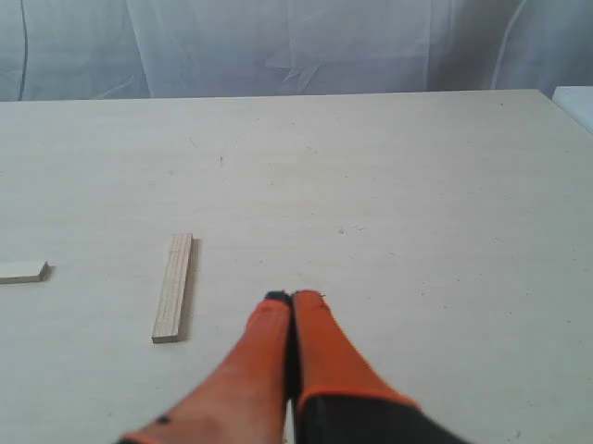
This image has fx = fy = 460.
the wooden stick at pixel (165, 332) along-axis offset from the gripper tips: 17 centimetres
lateral correction for the wooden stick at pixel (165, 332): Left
Up/down to aim the fingers at the wooden stick at pixel (165, 332) (camera frame): Down
